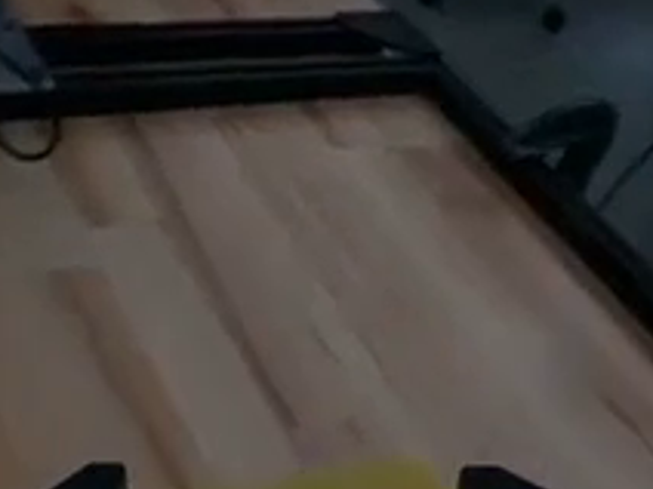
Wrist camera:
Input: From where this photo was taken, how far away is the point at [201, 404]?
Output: 455 mm.
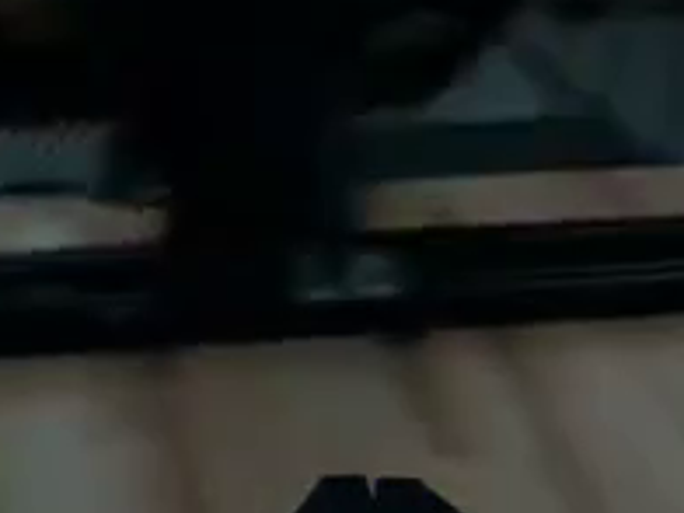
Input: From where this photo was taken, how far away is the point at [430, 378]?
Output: 519 mm.
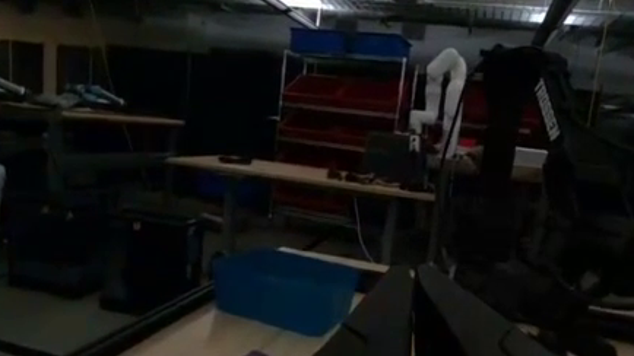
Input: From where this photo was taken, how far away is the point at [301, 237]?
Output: 4008 mm.
